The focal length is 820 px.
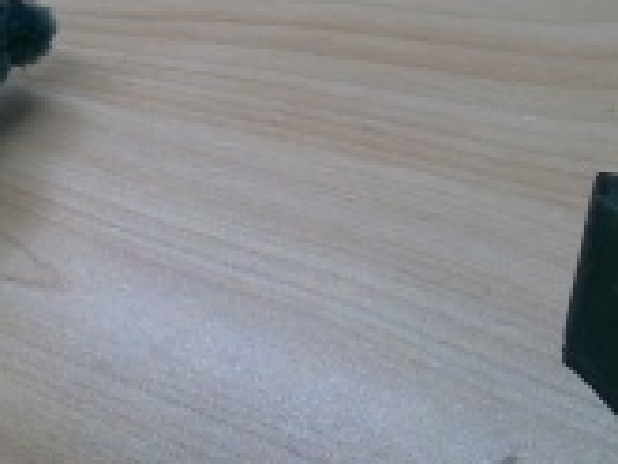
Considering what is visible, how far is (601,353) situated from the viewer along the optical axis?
0.095 metres

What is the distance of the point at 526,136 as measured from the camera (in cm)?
17.7

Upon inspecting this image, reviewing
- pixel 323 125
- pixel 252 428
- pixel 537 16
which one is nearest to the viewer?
pixel 252 428

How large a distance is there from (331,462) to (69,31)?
13.1 centimetres

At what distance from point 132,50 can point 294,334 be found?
9.2 cm

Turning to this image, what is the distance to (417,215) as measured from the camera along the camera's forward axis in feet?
0.539

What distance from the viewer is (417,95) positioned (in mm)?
185

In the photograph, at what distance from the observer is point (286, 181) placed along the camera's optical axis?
6.70 inches

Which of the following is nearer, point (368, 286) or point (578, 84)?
point (368, 286)

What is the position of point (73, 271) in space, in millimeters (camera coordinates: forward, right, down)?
(156, -47, 8)

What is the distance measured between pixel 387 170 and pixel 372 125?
1.3 cm

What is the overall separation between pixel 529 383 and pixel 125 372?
68mm

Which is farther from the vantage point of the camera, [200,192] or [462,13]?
[462,13]

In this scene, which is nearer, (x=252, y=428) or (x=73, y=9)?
(x=252, y=428)

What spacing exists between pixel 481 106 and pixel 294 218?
50 millimetres

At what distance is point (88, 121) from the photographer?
18.3 cm

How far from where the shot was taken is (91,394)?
0.140m

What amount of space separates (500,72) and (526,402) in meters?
0.080

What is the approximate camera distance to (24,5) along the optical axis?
173mm

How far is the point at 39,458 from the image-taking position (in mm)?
133

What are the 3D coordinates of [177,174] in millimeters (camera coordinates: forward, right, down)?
(172, -28, -12)

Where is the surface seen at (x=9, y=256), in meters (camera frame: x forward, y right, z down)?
(0.159, -0.061, 0.005)

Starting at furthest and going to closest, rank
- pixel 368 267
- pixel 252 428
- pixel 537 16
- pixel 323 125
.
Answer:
pixel 537 16 → pixel 323 125 → pixel 368 267 → pixel 252 428
